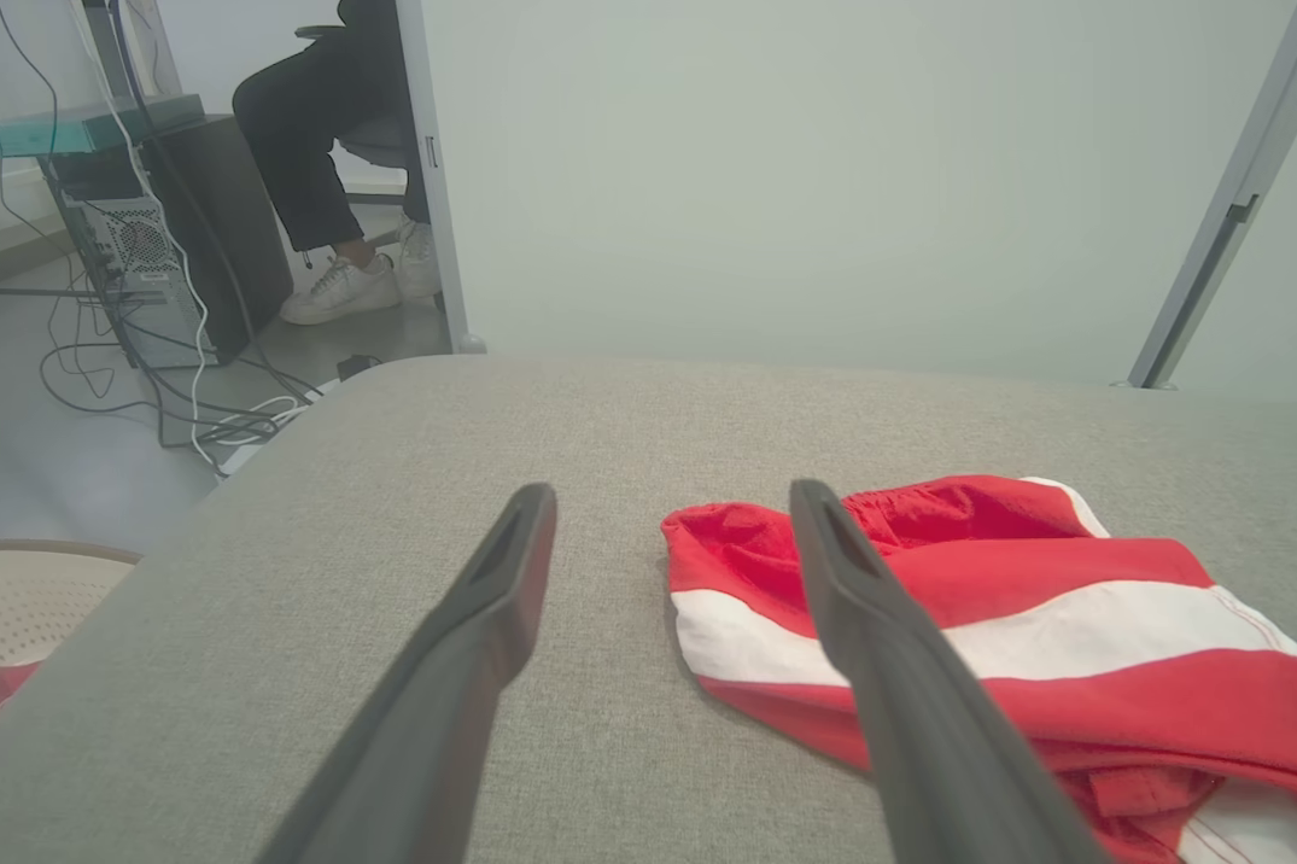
### Would you be wrong to say the computer tower is in neither the centre nor the right of the picture?
no

### Would the computer tower be on the right or left hand side of a person facing the camera head-on?
right

### If you were aiming the camera, would you swing it left or right to put the garment at (1217,751) dead centre?
right

